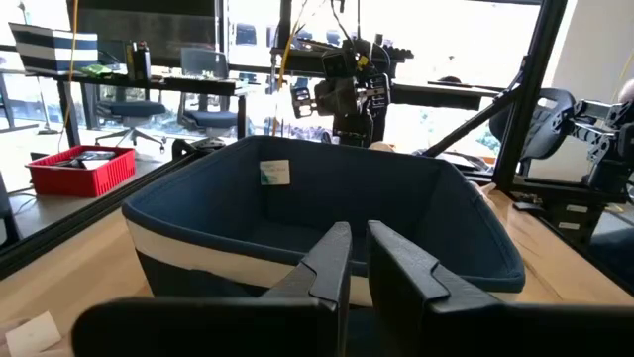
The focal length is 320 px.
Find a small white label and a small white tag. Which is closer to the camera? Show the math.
Small white label: pixel (576, 208), depth ≈ 71.0 cm
Small white tag: pixel (273, 169), depth ≈ 47.2 cm
Comparison: 47.2 < 71.0
Closer to the camera: small white tag
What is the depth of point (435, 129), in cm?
140.6
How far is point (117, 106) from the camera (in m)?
3.01
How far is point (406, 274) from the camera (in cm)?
6.8
